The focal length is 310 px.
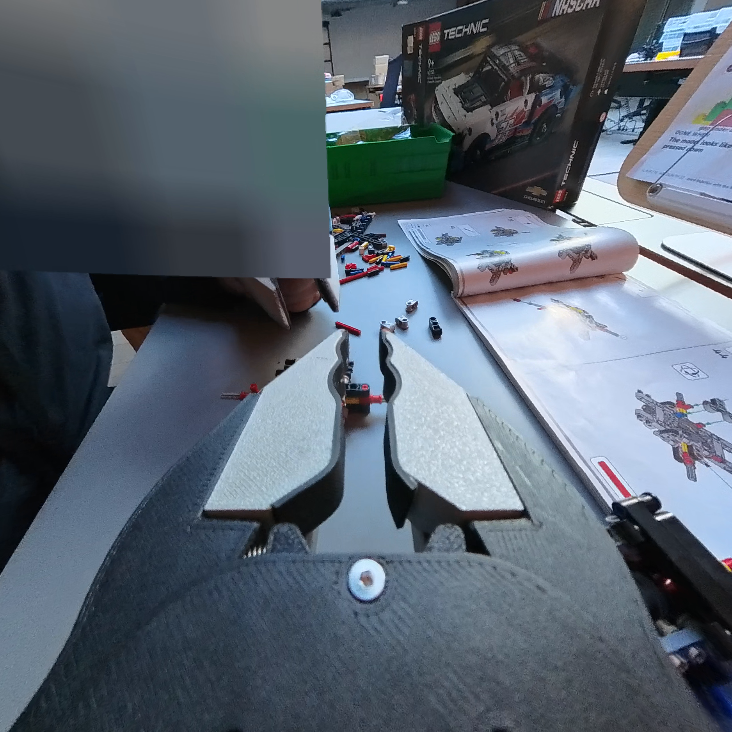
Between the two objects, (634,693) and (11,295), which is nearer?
(634,693)

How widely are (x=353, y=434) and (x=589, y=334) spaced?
0.221 m

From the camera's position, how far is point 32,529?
0.189 metres

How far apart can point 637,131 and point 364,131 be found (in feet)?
16.150

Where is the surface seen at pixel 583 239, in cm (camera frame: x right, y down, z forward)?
(22.9, -13.5, 33.0)

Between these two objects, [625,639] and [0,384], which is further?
[0,384]

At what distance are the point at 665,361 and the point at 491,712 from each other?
0.985 feet

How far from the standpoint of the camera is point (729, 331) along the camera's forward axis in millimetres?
269

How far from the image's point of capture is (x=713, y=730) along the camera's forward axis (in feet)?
0.133

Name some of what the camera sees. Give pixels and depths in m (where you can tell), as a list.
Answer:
- kit box [517,91]: 0.498 m
- red pin [348,327]
- green bin [388,167]: 0.569 m
- assembly [358,396]: 0.223 m

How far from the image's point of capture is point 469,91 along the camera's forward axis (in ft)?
1.893

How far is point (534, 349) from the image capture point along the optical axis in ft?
0.868

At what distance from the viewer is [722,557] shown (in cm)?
14.9

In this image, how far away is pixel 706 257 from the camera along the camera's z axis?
35.8 centimetres

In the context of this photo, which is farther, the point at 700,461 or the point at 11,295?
the point at 11,295

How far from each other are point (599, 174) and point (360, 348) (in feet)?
12.546

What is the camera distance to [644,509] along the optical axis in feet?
0.415

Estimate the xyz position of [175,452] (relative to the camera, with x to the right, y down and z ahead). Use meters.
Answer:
(-0.134, 0.060, 0.222)
